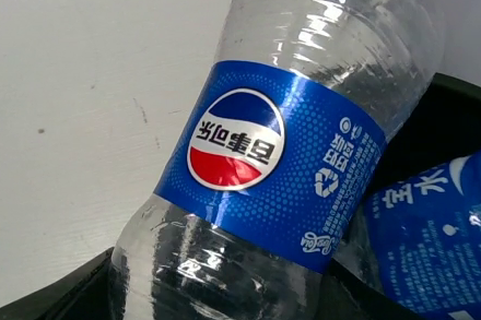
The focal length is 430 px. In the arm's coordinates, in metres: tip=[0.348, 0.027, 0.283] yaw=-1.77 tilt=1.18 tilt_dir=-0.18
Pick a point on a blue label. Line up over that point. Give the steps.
Blue label: at (272, 163)
Spot straight below the gripper: (217, 258)
Error right in the image ≈ 0.018 m
Error up in the image ≈ 0.016 m
Image right, in the arm's axes = (cos(yaw), sin(yaw)) = (cos(-1.77), sin(-1.77)) = (-0.198, -0.980)
Image up, in the arm's axes = (-sin(yaw), cos(yaw)) = (0.980, -0.198)
Move = error right × image right + error up × image up = 0.018 × (-0.198, -0.980) + 0.016 × (0.980, -0.198) = (0.012, -0.021) m
New position = tip + move = (0.348, 0.027) + (0.012, -0.021) = (0.360, 0.006) m
Distance to move = √(0.012² + (-0.021)²) = 0.024 m
Lined up before moving (within 0.02 m)? 0.024 ≥ 0.02, so no
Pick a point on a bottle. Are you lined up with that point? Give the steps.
Bottle: at (328, 56)
Spot straight below the gripper: (217, 258)
Error right in the image ≈ 0.033 m
Error up in the image ≈ 0.047 m
Image right, in the arm's axes = (cos(yaw), sin(yaw)) = (cos(-1.77), sin(-1.77)) = (-0.198, -0.980)
Image up, in the arm's axes = (-sin(yaw), cos(yaw)) = (0.980, -0.198)
Move = error right × image right + error up × image up = 0.033 × (-0.198, -0.980) + 0.047 × (0.980, -0.198) = (0.040, -0.042) m
New position = tip + move = (0.348, 0.027) + (0.040, -0.042) = (0.388, -0.015) m
Distance to move = √(0.040² + (-0.042)²) = 0.058 m
Lined up (within 0.02 m)? 0.058 ≥ 0.02, so no
